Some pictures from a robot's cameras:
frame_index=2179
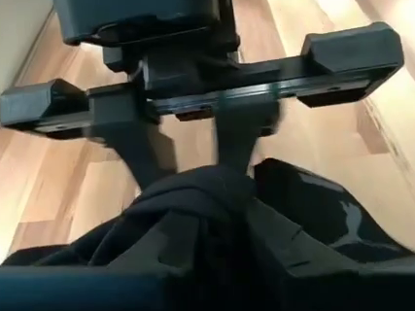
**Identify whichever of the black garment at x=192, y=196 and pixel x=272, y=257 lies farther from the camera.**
black garment at x=192, y=196

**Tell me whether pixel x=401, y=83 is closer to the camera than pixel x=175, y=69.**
no

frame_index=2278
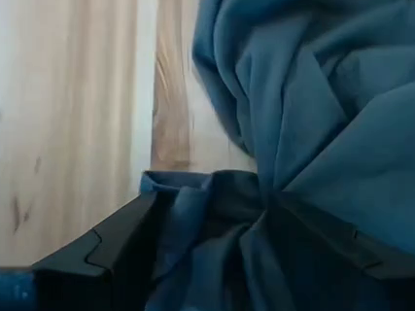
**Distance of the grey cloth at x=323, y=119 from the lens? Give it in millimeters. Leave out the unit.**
113

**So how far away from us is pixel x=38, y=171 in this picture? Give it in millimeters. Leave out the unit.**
131

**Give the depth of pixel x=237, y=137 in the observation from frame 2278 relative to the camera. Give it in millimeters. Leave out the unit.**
137

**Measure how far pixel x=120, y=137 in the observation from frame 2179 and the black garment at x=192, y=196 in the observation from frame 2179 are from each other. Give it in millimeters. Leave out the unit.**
66

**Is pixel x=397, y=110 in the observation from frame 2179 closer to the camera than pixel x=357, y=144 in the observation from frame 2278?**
no

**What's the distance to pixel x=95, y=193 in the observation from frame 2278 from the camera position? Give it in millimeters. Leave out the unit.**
131

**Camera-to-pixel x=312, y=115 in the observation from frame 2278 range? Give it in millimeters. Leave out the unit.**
114

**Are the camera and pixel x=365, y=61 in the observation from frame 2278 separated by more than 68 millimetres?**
yes

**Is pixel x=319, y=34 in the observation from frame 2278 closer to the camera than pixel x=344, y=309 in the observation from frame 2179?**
no

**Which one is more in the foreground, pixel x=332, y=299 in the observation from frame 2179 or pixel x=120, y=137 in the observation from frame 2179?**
pixel x=332, y=299 in the observation from frame 2179

